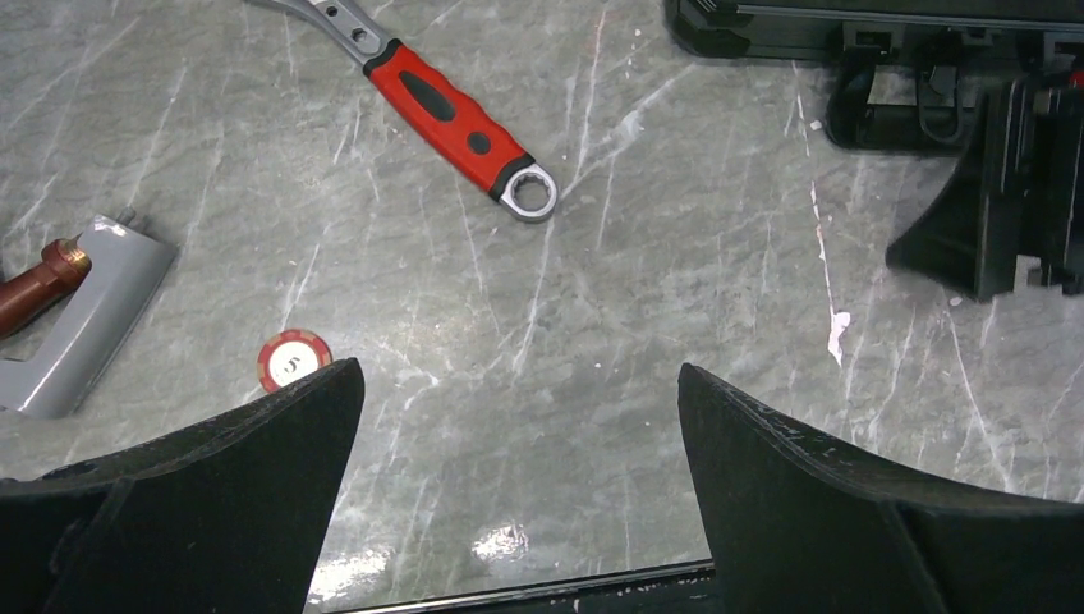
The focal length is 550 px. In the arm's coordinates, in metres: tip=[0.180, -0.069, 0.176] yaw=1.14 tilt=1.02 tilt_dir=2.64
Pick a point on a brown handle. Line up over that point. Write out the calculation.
Brown handle: at (36, 291)
Spot straight below the gripper: (495, 379)
Gap right in the picture ≈ -0.236 m
Gap up in the picture ≈ 0.042 m
Picture right, in the arm's axes = (cos(yaw), sin(yaw)) = (cos(1.14), sin(1.14)) = (0.418, 0.909)
Picture up, in the arm's axes = (-sin(yaw), cos(yaw)) = (-0.909, 0.418)
Move = gap right × picture right + gap up × picture up = -0.236 × (0.418, 0.909) + 0.042 × (-0.909, 0.418) = (-0.137, -0.197) m
New position = tip + move = (0.180, -0.069) + (-0.137, -0.197) = (0.043, -0.266) m
Length of the move = √((-0.137)² + (-0.197)²) = 0.240 m
Lined up before the move (within 0.02 m)? 0.240 ≥ 0.02, so no
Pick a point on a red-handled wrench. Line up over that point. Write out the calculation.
Red-handled wrench: at (448, 122)
Spot straight below the gripper: (495, 379)
Gap right in the picture ≈ -0.030 m
Gap up in the picture ≈ 0.145 m
Picture right, in the arm's axes = (cos(yaw), sin(yaw)) = (cos(1.14), sin(1.14)) = (0.418, 0.909)
Picture up, in the arm's axes = (-sin(yaw), cos(yaw)) = (-0.909, 0.418)
Move = gap right × picture right + gap up × picture up = -0.030 × (0.418, 0.909) + 0.145 × (-0.909, 0.418) = (-0.144, 0.033) m
New position = tip + move = (0.180, -0.069) + (-0.144, 0.033) = (0.036, -0.036) m
Length of the move = √((-0.144)² + 0.033²) = 0.148 m
Lined up before the move (within 0.02 m)? 0.148 ≥ 0.02, so no
